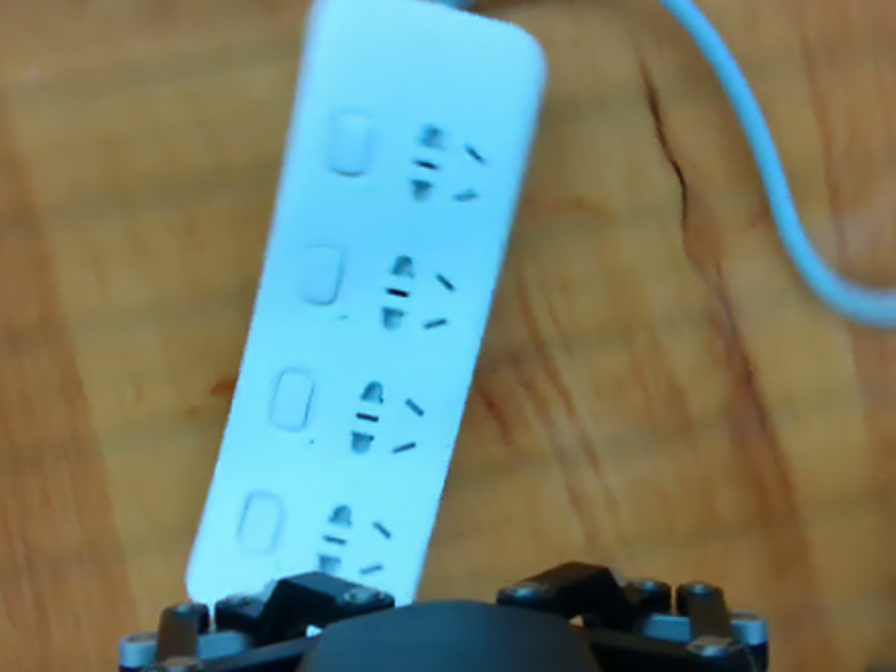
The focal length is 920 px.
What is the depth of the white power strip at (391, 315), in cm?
29.7
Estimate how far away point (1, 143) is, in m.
0.31
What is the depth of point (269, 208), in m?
0.32
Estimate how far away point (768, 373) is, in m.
0.34
